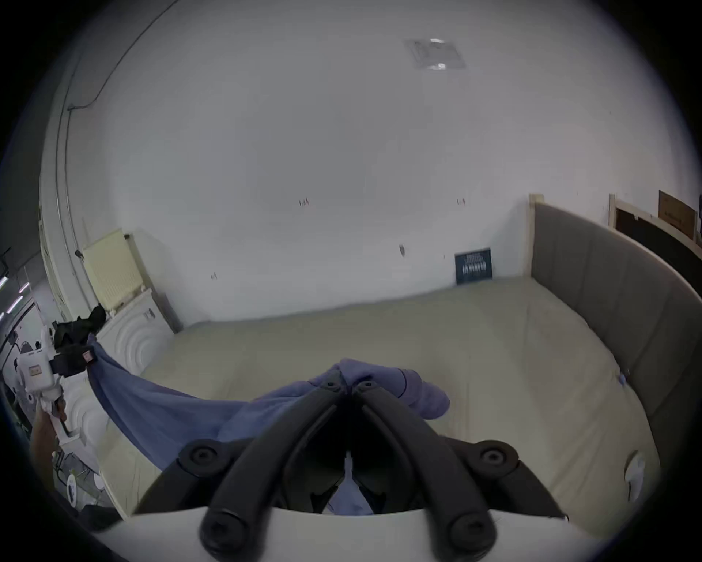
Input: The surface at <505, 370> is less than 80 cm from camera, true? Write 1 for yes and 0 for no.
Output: 1
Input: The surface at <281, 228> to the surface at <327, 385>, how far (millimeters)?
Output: 851
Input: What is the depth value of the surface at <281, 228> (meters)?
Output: 0.844
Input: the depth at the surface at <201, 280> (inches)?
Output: 40.2
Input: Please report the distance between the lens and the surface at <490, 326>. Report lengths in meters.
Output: 0.556
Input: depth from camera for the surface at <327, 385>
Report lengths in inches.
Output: 3.7
